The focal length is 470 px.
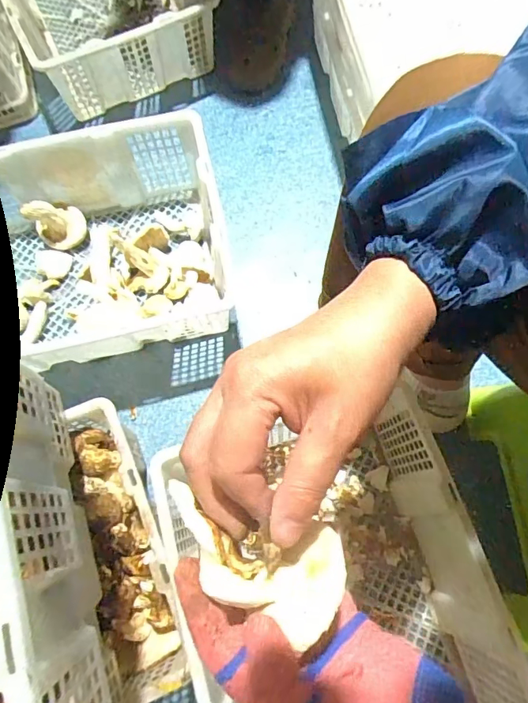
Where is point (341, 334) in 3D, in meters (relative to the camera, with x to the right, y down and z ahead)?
(0.036, -0.008, 0.221)

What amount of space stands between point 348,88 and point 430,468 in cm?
56.8

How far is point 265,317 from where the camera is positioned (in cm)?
80.9

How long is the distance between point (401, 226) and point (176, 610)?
0.499m

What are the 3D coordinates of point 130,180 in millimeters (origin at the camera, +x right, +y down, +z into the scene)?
(-233, -299, 822)

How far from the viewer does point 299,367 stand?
0.214 meters

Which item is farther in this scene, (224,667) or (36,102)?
(36,102)

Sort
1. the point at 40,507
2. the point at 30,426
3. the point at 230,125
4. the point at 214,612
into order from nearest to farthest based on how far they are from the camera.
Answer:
the point at 214,612
the point at 40,507
the point at 30,426
the point at 230,125

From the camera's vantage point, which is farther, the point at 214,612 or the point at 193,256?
the point at 193,256

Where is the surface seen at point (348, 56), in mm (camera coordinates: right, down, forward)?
(120, -422, 672)

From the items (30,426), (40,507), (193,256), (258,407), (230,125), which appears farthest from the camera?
(230,125)

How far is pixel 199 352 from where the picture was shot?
790 mm

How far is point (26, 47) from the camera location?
0.806m

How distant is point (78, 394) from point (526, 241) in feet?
2.307

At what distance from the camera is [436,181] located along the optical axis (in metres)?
0.233

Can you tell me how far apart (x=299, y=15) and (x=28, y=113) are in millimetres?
552

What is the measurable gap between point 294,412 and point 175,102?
917mm

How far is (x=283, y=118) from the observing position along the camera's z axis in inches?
35.39

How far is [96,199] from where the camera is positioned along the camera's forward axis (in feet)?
2.754

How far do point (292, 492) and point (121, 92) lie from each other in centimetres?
94.1

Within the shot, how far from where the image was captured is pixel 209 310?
79.6 centimetres

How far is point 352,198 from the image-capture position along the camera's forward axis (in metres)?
0.251

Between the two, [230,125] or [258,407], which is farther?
[230,125]
